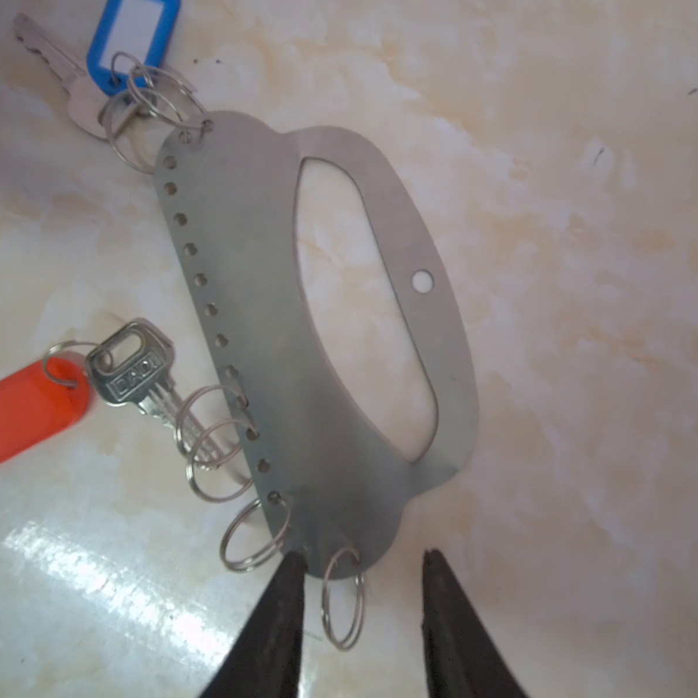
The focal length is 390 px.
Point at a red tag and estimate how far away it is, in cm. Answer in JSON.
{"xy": [25, 408], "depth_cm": 12.3}
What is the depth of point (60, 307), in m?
0.129
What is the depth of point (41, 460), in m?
0.125
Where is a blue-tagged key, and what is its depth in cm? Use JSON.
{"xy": [138, 22], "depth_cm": 13.9}
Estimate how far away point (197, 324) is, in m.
0.132
